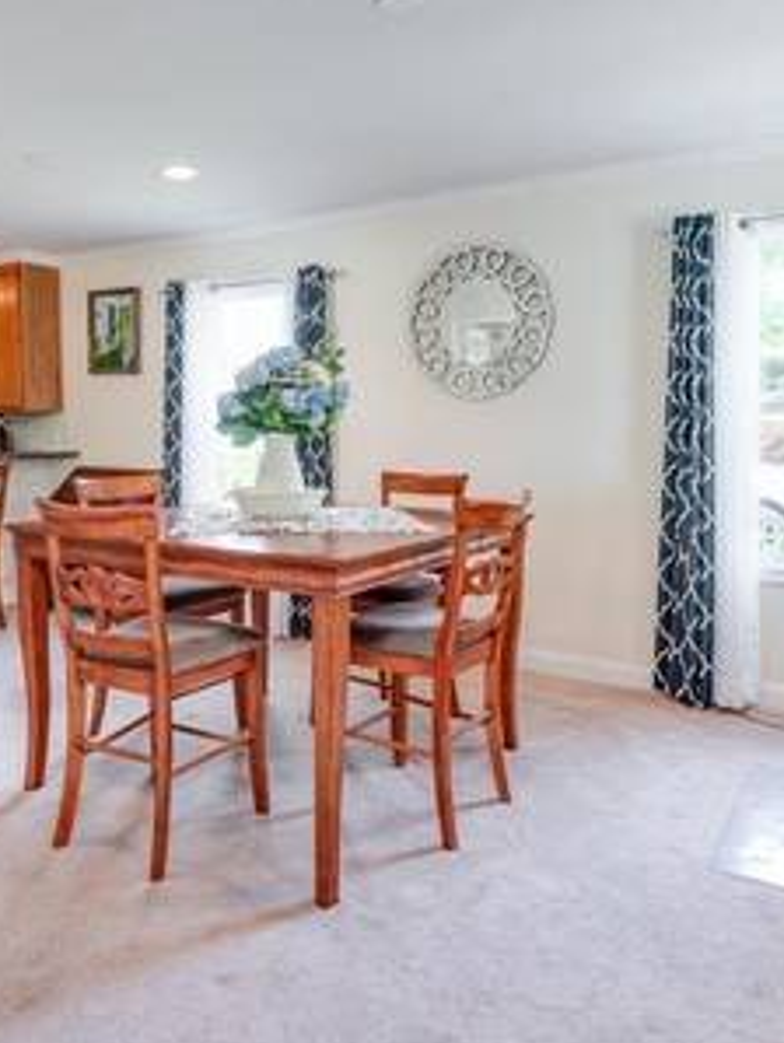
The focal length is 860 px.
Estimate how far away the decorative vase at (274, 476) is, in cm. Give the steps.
Endpoints: (234, 494), (325, 494)
True span ≈ 32.5 cm
Apparent span = 325 - 234 = 91 px
Depth = focal length × true span / apparent span = 860 × 32.5 / 91 = 307.1 cm
